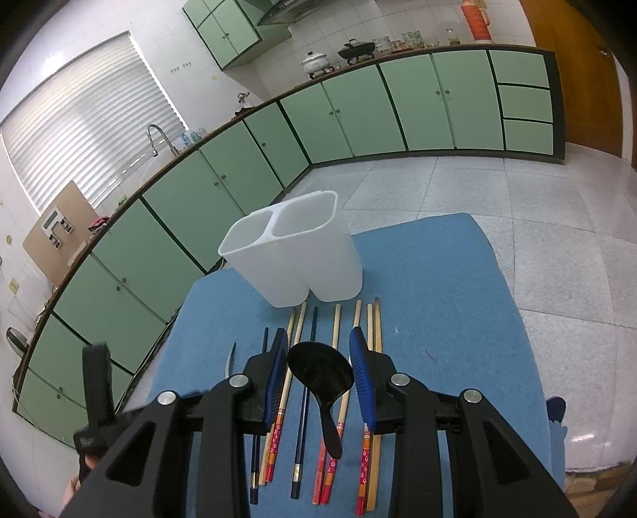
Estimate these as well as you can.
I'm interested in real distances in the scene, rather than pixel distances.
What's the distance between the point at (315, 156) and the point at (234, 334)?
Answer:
202 cm.
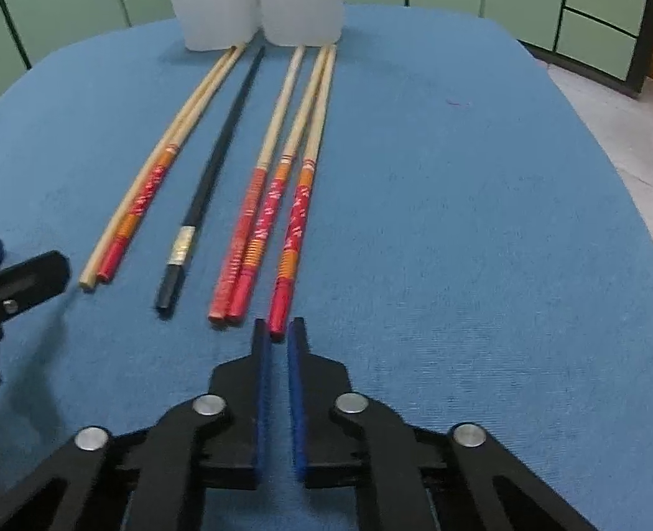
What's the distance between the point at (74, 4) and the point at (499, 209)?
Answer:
160 cm.
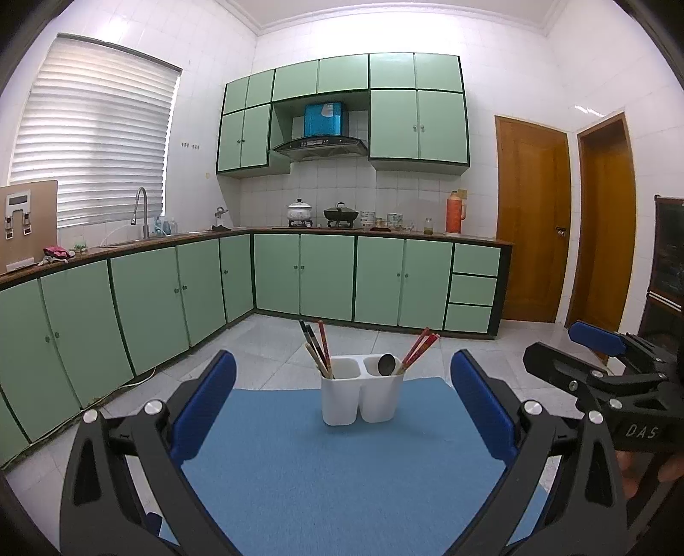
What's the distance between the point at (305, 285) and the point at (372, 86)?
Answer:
177 cm.
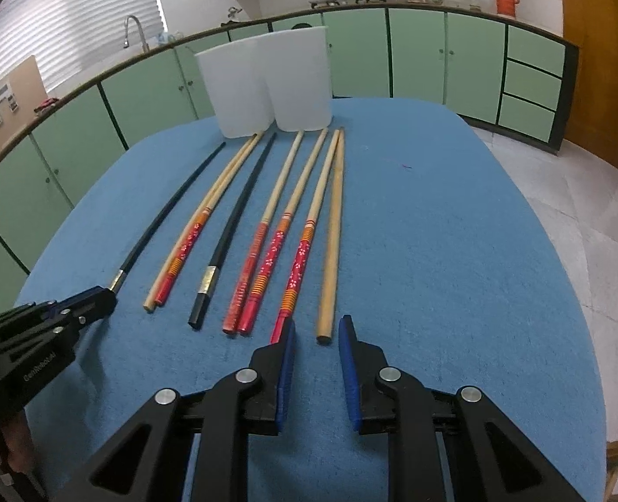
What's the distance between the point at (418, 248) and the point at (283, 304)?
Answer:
8 cm.
